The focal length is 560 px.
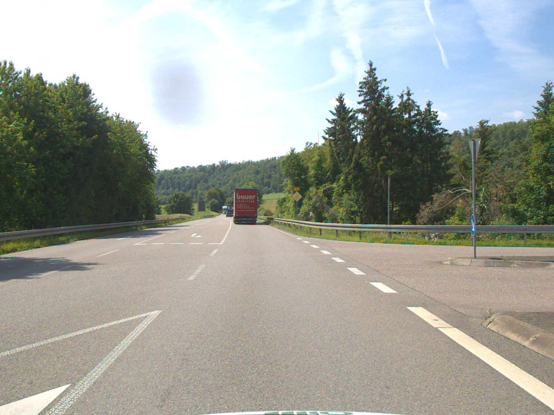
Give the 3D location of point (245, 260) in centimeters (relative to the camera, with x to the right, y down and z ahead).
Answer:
(-89, 145, 1585)

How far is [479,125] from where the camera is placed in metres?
55.9

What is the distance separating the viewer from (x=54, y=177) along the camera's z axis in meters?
34.4

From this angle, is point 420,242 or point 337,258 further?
point 420,242

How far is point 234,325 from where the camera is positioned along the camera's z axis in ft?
23.7

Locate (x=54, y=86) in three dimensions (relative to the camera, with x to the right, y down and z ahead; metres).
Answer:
(-15.10, -7.84, 37.92)

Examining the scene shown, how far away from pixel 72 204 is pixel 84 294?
2920 centimetres

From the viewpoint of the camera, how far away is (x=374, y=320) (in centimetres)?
750

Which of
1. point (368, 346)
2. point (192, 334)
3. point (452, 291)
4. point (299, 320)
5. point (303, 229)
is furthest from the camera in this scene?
point (303, 229)

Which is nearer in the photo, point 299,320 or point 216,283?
point 299,320

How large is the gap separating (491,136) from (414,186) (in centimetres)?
1755

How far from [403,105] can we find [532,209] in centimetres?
2188

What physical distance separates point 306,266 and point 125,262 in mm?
4938

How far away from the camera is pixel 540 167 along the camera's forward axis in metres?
29.4

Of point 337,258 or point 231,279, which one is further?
point 337,258

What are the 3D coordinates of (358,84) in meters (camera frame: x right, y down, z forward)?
(6.36, -9.14, 43.61)

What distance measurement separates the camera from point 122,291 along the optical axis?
10.0 m

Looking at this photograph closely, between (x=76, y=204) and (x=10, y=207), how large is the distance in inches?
325

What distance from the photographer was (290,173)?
2721 inches

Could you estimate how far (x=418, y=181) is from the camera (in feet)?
166

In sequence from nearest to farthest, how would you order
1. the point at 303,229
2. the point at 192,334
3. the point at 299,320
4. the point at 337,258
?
the point at 192,334 < the point at 299,320 < the point at 337,258 < the point at 303,229

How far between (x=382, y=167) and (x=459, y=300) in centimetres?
3211

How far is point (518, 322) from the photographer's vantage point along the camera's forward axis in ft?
22.4
